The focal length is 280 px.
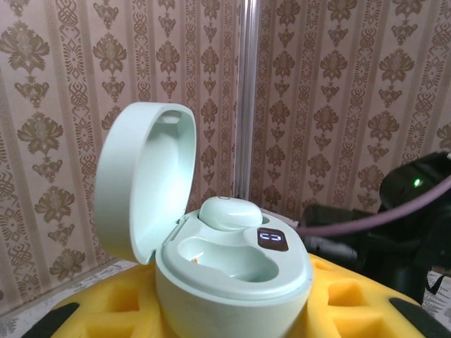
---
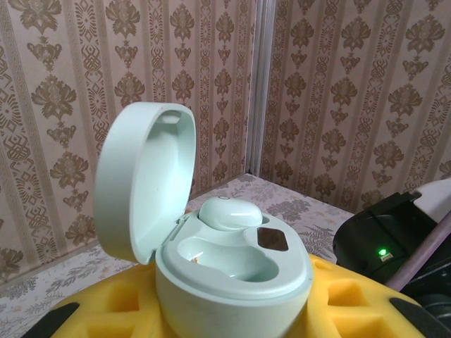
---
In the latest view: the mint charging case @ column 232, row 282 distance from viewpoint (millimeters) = 55
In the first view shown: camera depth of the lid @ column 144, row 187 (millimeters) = 81
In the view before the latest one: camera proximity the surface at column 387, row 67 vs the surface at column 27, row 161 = surface at column 27, row 161
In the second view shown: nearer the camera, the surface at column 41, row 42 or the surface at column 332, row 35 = surface at column 41, row 42
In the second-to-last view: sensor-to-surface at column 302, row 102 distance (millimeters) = 770
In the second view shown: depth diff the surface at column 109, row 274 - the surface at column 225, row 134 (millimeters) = -344
